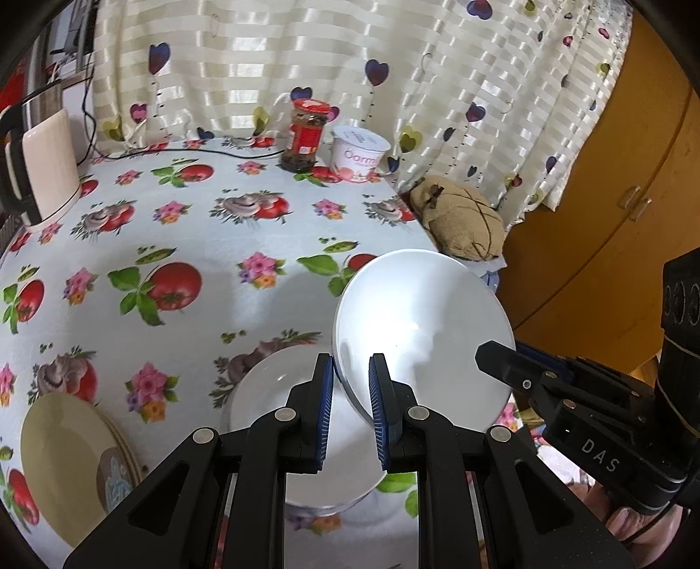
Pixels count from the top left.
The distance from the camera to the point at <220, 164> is 414mm.
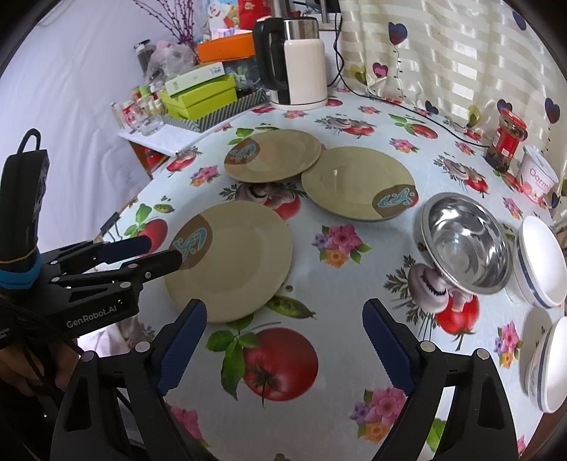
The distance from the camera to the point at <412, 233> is 220mm.
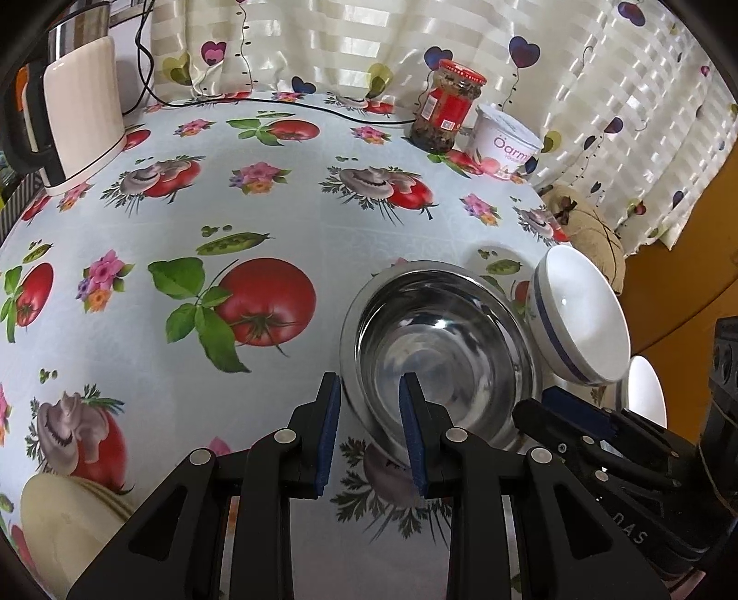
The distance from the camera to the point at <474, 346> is 172mm.
